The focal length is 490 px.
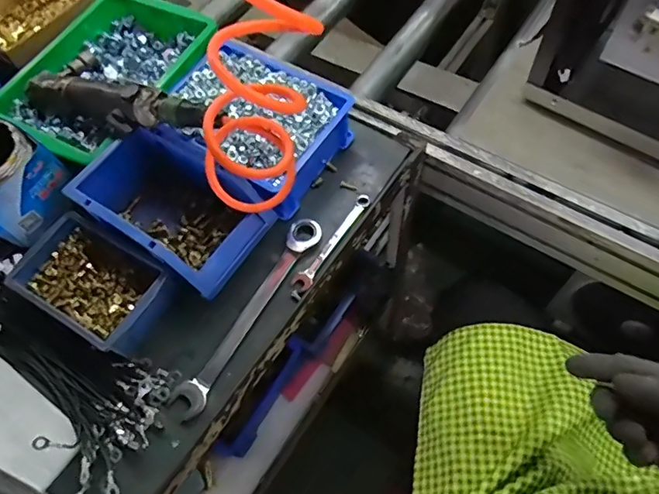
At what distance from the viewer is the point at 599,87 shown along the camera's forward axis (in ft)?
2.13

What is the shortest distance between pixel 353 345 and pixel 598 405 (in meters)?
0.53

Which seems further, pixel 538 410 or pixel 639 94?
pixel 639 94

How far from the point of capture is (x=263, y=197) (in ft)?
1.62

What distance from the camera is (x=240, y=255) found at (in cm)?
49.6

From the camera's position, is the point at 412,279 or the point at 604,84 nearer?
the point at 604,84

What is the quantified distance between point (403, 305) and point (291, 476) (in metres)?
0.47

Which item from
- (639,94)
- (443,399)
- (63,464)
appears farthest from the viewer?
(639,94)

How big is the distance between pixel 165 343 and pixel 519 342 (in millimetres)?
401

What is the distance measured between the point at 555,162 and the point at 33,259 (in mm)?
574

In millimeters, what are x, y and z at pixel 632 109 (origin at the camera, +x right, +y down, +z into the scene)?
(400, -182, 643)

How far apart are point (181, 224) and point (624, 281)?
0.50 meters

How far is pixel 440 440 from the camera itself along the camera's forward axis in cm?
53.1

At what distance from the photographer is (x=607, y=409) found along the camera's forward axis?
1.261ft

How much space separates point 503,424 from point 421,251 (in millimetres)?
837

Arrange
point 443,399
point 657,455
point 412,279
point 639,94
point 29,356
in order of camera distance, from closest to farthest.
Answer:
point 657,455 → point 29,356 → point 443,399 → point 639,94 → point 412,279

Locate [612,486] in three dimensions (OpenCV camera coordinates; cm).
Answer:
(27.2, 23.1, 46.8)

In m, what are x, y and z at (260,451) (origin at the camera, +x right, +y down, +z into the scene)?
(-0.115, 0.343, 0.816)

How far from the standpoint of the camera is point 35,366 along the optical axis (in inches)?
18.69

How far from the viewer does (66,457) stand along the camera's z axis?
0.44 meters

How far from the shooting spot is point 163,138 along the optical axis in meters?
0.51

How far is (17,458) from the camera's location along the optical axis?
0.43 m

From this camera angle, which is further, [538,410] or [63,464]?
[538,410]
